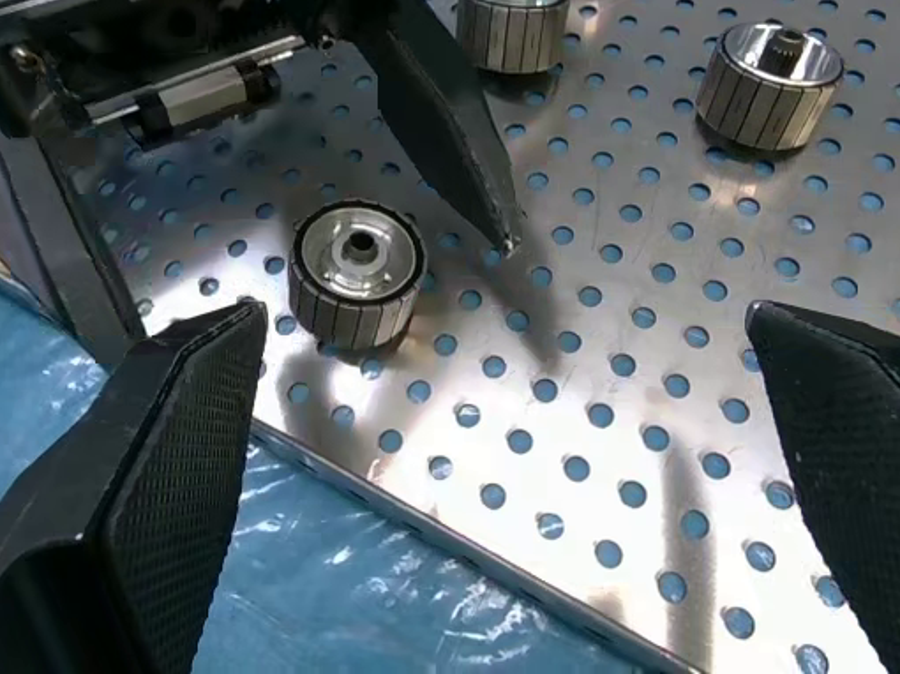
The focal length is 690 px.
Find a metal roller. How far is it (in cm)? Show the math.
Position in the image: (770, 83)
Edge pixels: (744, 145), (791, 29)
Size in the image = sqrt((791 - 744)**2 + (145 - 29)**2) = 125 px
Physical size ~ 3.4 cm
Depth = focal length * physical size / size in the image = 690 * 3.4 / 125 = 18.8 cm
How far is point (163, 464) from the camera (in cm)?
6.7
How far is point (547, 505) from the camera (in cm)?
15.7
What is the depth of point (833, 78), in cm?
18.4
